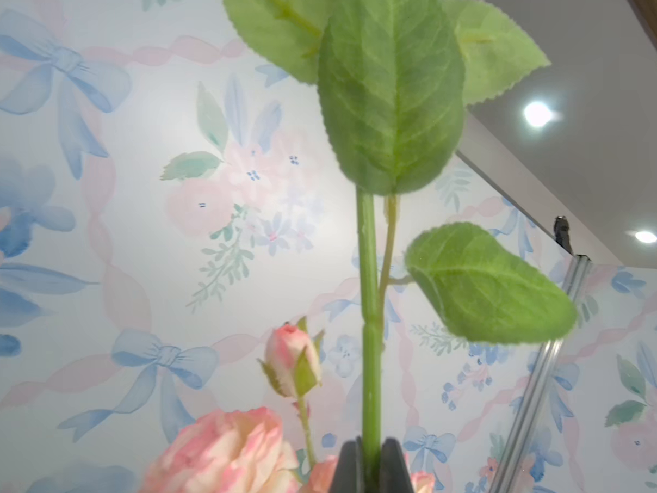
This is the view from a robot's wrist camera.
1. the matte serrated leaf located at (501, 313), width
Use millimeters. No need to be exact. Don't use digits.
twenty-two millimetres
2. Estimate how far from the lens the matte serrated leaf located at (501, 313) is. Use millimeters. No need to be exact. Don't use digits.
eighty-two millimetres
3. Let me know the depth of the pink ruffled flower located at (218, 492). Use millimeters. No need to be exact. Don't use digits.
one hundred forty-three millimetres
